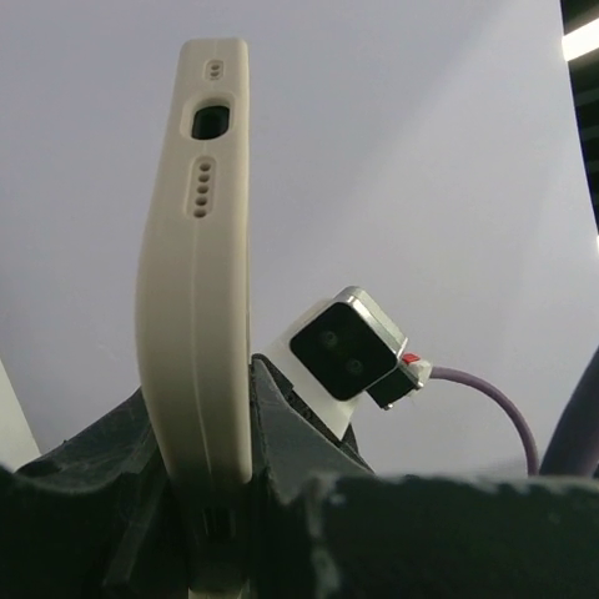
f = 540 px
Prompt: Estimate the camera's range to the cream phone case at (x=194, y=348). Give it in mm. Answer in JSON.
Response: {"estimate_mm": 64}

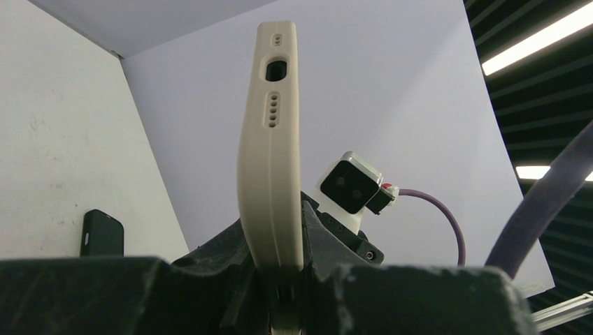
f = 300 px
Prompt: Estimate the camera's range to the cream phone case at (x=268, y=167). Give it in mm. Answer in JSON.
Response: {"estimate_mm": 65}

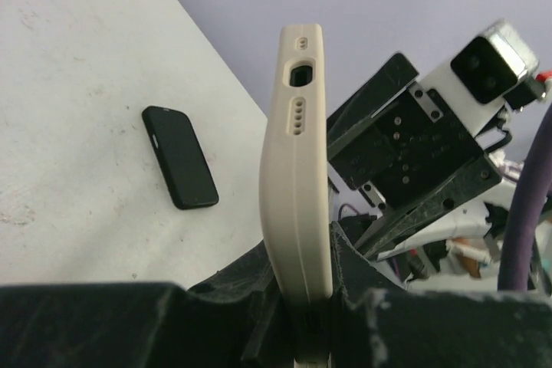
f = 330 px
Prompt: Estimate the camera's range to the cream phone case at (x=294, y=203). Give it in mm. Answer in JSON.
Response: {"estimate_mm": 64}

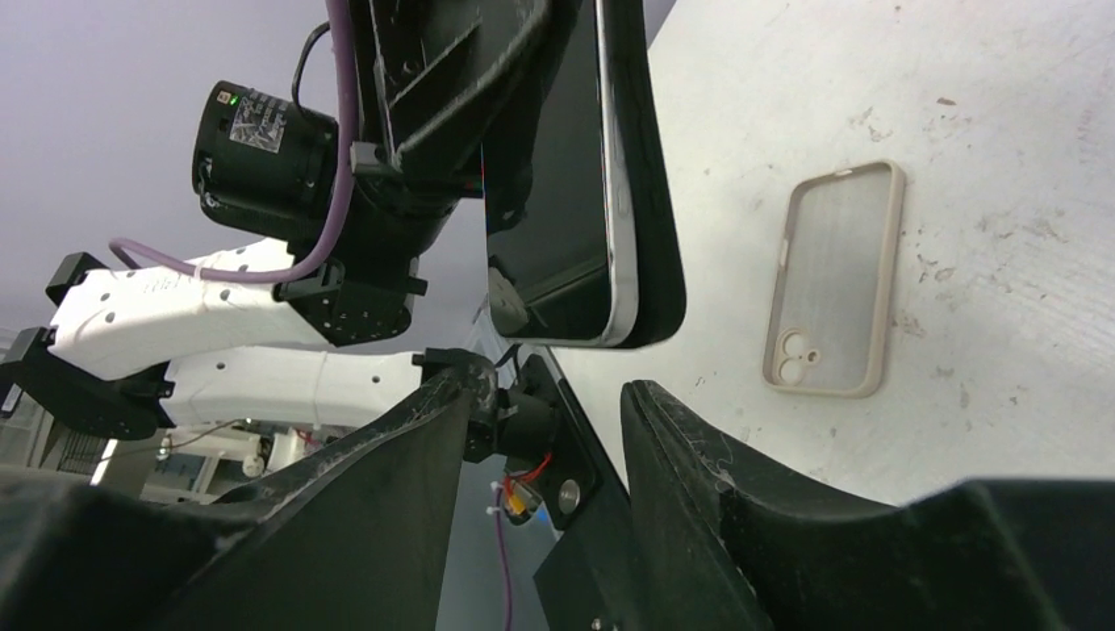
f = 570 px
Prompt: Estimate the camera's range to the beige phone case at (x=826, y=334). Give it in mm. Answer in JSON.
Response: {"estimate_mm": 355}

